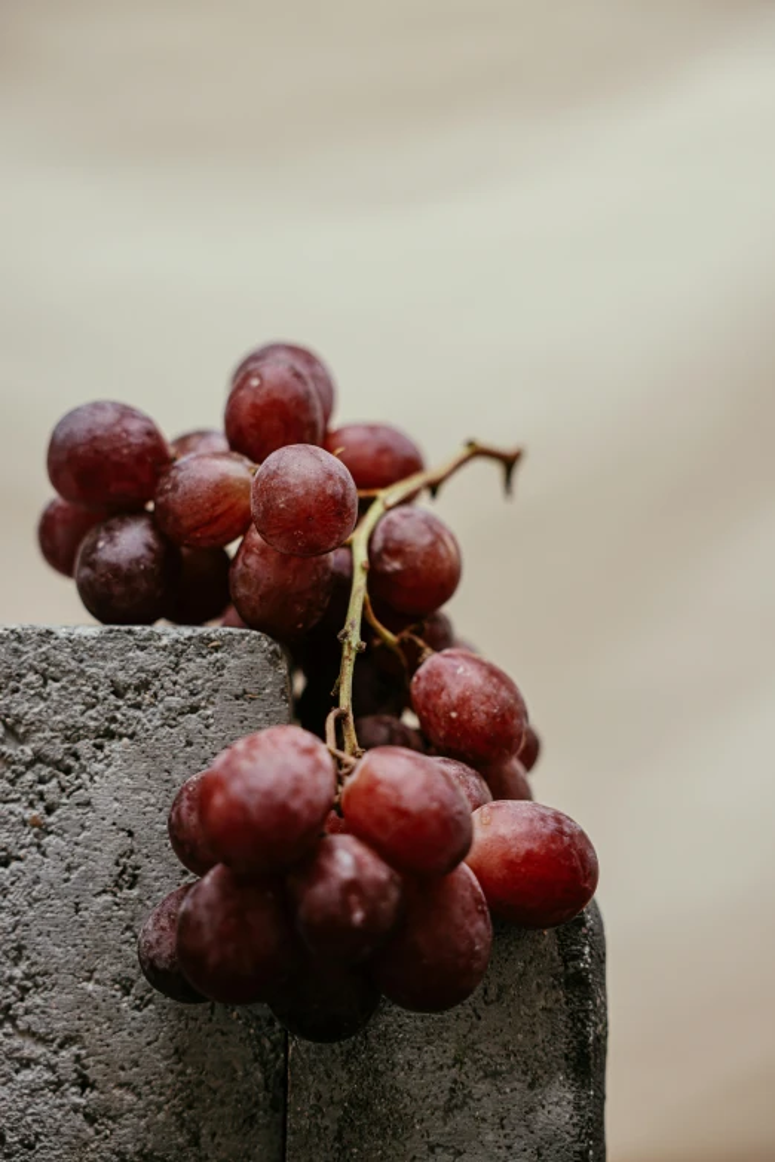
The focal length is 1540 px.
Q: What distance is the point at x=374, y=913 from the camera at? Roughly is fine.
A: Roughly 222 mm.
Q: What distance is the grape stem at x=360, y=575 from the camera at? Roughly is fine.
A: Roughly 286 mm.
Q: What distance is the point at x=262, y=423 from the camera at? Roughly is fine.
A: Roughly 296 mm.
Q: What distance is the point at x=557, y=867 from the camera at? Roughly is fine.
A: Roughly 250 mm.
